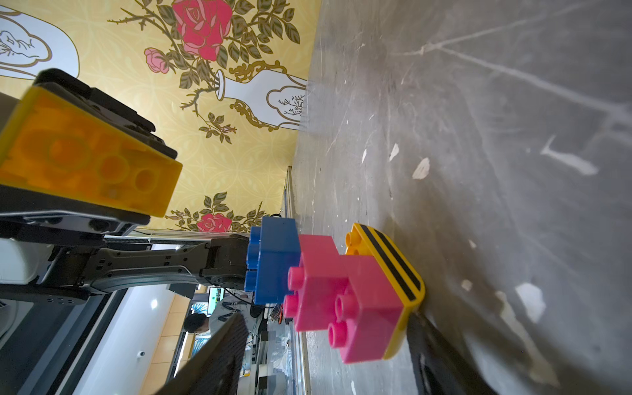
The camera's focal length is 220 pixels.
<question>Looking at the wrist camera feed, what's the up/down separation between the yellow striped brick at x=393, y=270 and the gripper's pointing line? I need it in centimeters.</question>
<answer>2.3 centimetres up.</answer>
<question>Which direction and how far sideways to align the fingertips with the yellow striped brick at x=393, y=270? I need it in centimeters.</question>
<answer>2.8 centimetres to the right.</answer>
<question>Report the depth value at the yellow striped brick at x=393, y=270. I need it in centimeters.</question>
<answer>9.1 centimetres.</answer>
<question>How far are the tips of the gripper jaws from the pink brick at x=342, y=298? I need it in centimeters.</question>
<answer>2.5 centimetres.</answer>
